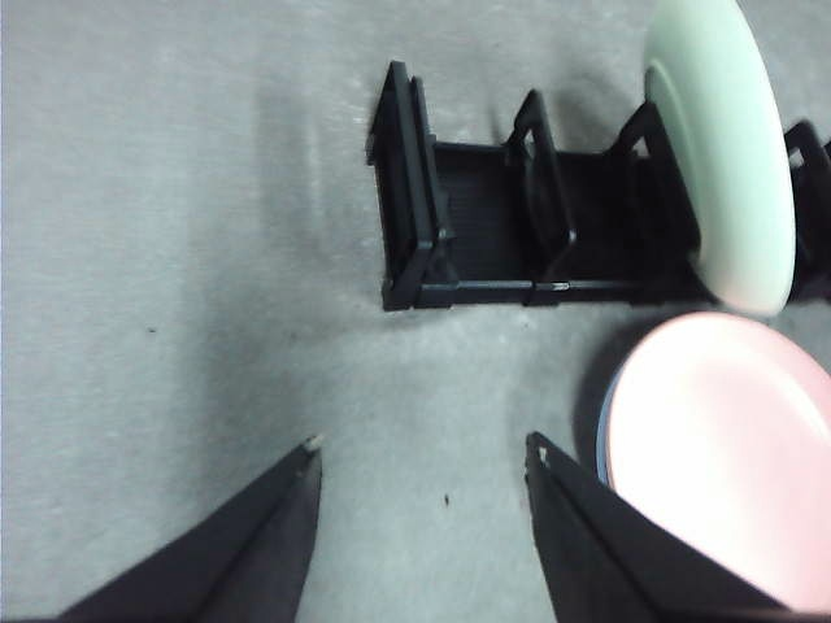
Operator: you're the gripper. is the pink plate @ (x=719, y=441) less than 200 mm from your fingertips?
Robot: no
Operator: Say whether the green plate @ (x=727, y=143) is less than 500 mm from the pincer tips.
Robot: yes
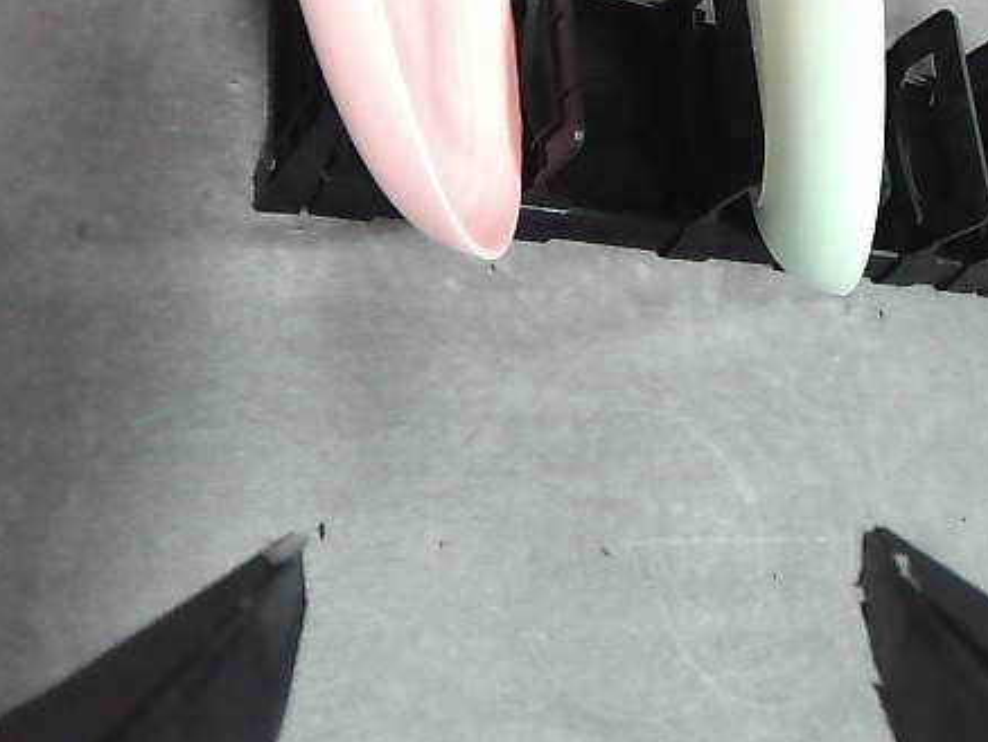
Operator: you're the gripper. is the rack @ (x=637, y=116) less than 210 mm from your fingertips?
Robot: no
